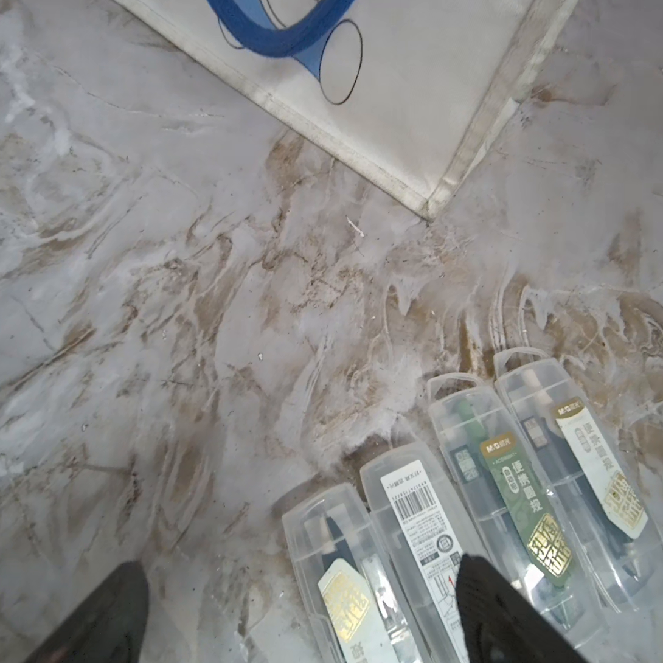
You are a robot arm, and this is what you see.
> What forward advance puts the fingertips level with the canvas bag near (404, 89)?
21.6 centimeters
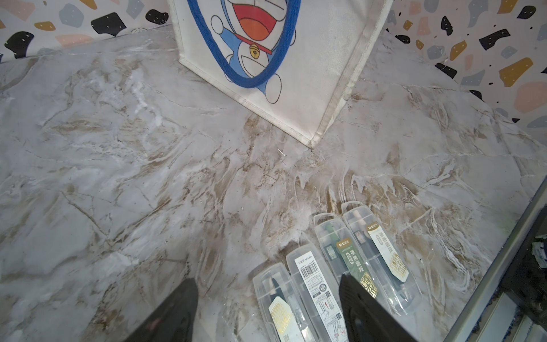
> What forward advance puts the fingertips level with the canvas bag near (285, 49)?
19.4 centimeters
